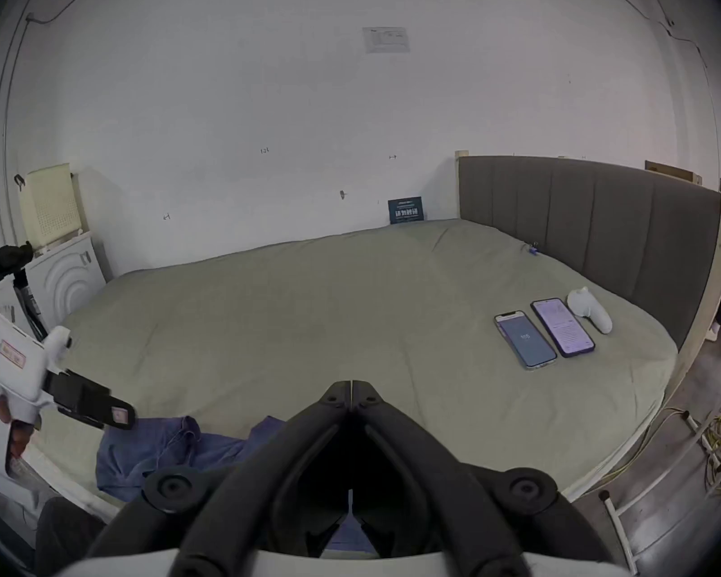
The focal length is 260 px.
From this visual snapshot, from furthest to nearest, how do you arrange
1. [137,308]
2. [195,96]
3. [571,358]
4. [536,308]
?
[195,96] > [137,308] > [536,308] > [571,358]

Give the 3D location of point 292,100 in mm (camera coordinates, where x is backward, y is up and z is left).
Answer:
(-934, 857, 311)

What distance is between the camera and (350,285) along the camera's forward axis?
2.211ft

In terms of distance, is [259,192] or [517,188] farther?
[259,192]

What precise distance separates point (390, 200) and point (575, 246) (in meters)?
0.880

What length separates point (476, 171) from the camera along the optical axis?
0.939 meters

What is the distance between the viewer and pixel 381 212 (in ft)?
4.001

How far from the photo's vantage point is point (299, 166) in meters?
1.078

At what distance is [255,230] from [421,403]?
1133 mm

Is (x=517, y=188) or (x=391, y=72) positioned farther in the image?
(x=391, y=72)

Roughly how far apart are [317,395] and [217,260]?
3.186ft

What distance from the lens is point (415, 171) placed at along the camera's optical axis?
1146 millimetres

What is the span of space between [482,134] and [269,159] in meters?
1.093

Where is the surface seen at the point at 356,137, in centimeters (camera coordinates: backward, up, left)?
(-105.0, 69.5, 1.6)

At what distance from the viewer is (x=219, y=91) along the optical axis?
853 millimetres

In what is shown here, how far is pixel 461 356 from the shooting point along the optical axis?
0.400 meters

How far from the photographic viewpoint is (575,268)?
1.625 feet

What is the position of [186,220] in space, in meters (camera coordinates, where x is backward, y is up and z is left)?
(-1.107, 0.343, 0.914)

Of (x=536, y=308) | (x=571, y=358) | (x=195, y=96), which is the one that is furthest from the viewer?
(x=195, y=96)

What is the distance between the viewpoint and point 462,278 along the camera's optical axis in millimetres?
608

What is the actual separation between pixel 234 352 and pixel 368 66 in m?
1.271

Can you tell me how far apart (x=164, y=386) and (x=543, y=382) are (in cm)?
65.1

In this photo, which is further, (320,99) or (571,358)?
(320,99)
